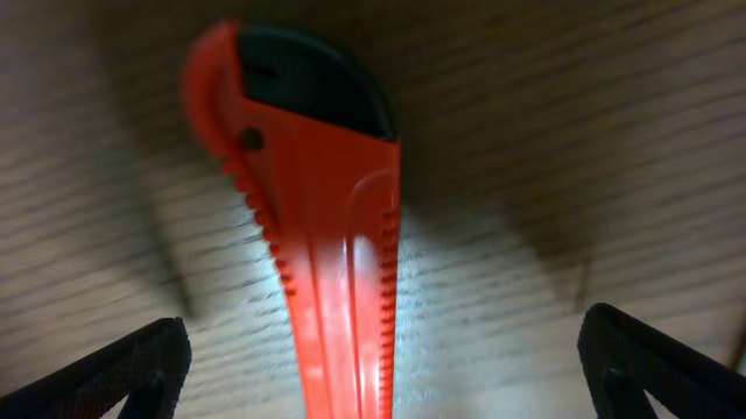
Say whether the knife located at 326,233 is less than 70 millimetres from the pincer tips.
Yes
